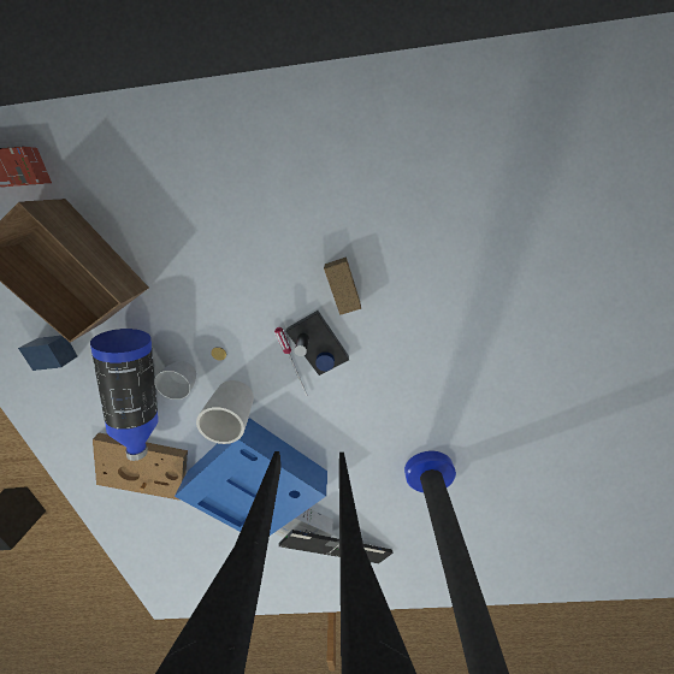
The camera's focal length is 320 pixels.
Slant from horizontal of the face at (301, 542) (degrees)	12°
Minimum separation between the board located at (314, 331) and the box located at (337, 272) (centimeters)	3 centimetres
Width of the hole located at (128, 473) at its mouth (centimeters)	4 centimetres
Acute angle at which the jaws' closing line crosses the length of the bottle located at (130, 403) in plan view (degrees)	80°
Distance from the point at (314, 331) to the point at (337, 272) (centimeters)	10 centimetres
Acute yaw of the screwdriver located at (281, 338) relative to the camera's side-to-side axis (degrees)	73°
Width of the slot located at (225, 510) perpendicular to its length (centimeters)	4 centimetres
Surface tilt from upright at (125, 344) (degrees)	0°
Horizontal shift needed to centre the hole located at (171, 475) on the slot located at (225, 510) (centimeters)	11 centimetres
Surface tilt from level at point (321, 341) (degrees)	0°
